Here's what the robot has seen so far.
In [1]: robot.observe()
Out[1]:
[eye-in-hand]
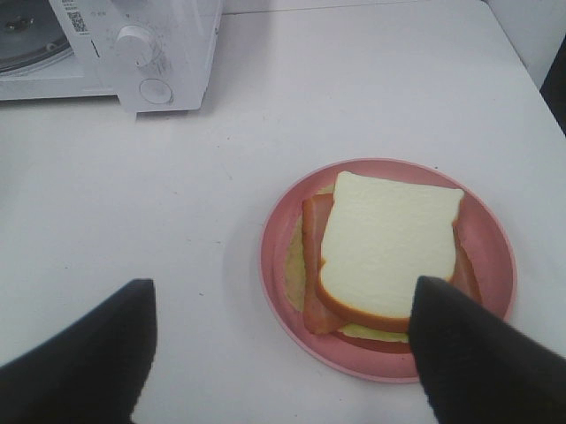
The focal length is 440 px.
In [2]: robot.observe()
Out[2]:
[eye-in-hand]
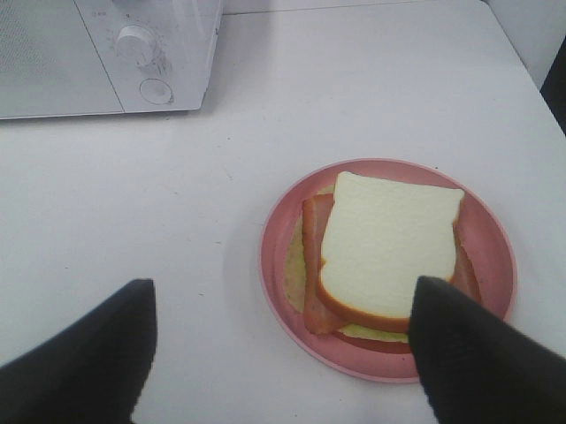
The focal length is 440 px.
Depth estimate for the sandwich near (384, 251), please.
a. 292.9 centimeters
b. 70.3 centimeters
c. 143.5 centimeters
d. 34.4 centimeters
d

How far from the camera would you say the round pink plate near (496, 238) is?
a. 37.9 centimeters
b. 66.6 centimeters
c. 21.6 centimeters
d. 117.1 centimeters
a

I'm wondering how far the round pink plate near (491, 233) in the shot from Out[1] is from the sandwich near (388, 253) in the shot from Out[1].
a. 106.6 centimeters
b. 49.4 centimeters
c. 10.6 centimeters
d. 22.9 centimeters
c

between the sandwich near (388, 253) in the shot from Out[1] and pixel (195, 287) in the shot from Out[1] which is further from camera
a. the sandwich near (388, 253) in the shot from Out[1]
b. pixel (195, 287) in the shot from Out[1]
b

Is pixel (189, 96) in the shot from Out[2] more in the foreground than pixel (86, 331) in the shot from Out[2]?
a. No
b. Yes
a

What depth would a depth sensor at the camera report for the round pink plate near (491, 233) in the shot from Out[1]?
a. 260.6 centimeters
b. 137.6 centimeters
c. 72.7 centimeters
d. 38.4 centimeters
d

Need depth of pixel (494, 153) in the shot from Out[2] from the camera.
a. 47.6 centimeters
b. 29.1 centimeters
a

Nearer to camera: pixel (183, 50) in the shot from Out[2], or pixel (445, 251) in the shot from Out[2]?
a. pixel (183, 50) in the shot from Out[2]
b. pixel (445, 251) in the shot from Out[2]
b

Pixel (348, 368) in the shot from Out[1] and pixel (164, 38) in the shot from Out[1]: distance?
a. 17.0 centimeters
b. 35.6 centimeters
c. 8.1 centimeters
b

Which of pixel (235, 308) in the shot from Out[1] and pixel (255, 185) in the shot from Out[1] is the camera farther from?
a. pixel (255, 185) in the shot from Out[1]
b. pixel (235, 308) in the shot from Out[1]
a

